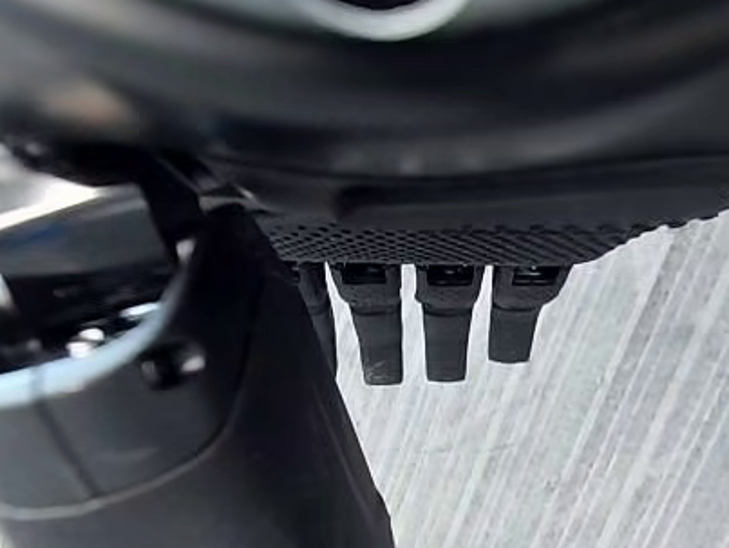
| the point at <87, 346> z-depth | 6.0 cm |
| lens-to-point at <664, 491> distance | 53.7 cm |
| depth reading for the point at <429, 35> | 5.0 cm |
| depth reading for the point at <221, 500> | 5.6 cm |
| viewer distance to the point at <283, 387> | 6.2 cm |
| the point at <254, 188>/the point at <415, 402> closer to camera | the point at <254, 188> |
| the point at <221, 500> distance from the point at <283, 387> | 1.3 cm |
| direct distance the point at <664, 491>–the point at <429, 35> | 63.3 cm |
